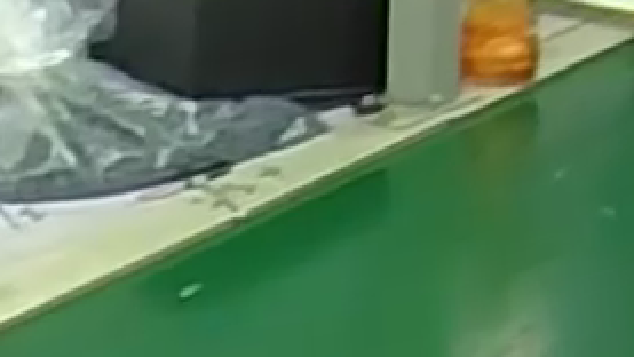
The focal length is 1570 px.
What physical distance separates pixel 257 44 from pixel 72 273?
24.9 cm

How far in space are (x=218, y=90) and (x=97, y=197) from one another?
5.23 inches

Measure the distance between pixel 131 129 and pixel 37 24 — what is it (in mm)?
98

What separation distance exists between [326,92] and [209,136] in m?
0.13

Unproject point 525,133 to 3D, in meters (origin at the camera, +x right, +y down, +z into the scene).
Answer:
(0.165, -0.035, 1.243)

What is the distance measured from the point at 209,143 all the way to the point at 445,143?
251 mm

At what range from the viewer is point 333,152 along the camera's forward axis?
1063mm

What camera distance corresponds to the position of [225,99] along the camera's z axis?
1.07 metres

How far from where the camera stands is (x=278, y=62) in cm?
108.5

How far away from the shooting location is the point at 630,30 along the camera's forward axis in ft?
4.30

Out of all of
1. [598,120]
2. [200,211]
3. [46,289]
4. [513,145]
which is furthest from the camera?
[598,120]

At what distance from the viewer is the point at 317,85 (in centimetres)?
112.9

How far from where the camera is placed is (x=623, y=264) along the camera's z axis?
1.61 meters

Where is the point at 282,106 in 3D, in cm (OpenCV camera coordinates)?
(-2.4, -5.0, 110.0)

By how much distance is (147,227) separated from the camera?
942 millimetres

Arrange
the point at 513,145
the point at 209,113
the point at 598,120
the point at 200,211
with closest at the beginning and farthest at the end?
the point at 200,211 < the point at 209,113 < the point at 513,145 < the point at 598,120

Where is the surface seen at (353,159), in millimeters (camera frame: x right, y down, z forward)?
(25, -13, 1063)

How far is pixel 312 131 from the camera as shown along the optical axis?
3.569ft

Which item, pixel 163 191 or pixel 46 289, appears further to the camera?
pixel 163 191

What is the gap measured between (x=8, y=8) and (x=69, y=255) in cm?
20.2

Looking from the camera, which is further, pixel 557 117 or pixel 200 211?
pixel 557 117

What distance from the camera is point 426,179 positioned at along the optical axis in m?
1.16

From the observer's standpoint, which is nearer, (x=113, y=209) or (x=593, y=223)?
(x=113, y=209)
